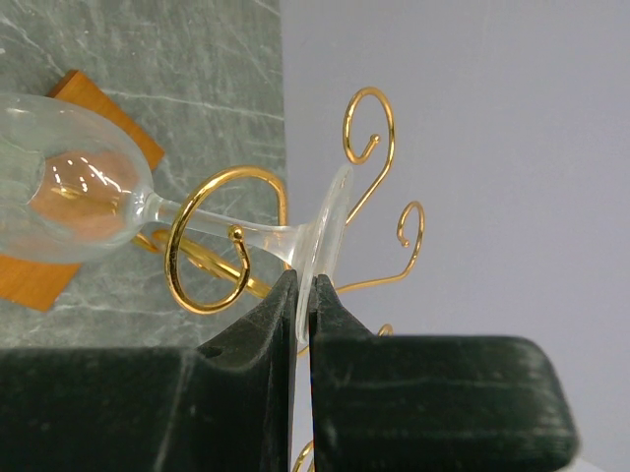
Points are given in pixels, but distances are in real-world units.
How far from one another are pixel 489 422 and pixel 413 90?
0.508 m

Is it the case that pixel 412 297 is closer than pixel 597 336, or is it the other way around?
pixel 597 336

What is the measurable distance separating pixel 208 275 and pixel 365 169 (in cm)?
28.7

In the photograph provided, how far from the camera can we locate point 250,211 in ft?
2.059

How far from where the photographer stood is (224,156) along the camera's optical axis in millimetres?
554

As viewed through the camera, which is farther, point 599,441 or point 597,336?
point 599,441

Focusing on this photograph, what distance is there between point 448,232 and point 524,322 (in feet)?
0.501

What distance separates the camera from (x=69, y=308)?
0.431m

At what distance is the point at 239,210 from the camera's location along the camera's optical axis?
60.5 centimetres

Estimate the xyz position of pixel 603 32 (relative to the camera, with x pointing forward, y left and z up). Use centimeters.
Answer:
(36.1, -26.5, 18.9)

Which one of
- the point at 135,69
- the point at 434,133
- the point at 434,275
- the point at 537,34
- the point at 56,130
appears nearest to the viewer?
the point at 56,130

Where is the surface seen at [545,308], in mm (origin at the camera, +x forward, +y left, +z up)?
(485, -282, -95)

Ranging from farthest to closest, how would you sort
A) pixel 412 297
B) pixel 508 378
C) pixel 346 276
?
pixel 346 276 → pixel 412 297 → pixel 508 378

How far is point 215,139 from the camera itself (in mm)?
530

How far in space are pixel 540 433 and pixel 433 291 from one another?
569 mm

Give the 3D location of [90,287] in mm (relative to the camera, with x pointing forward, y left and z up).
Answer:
(443, 268, -63)

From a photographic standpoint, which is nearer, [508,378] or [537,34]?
[508,378]

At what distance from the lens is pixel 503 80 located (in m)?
0.425

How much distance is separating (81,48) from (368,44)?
0.329 m

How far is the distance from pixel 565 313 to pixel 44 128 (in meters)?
0.539

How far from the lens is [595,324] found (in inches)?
18.02

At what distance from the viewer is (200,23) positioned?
1.524ft

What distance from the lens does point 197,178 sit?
52.4 cm
